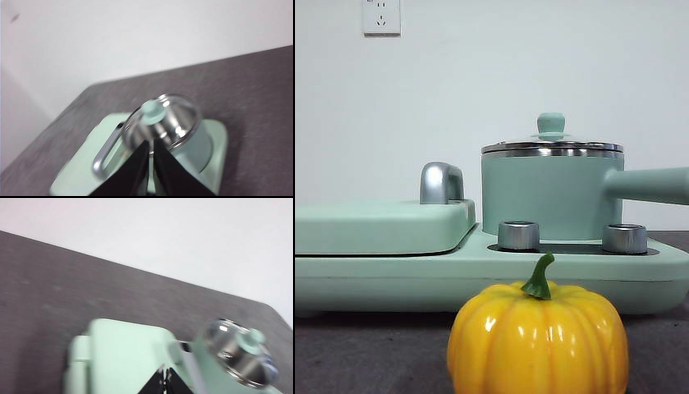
The straight-line distance between the gripper tips and the flat rectangular mint-green griddle cover at pixel 124,366 is 9.8 inches.
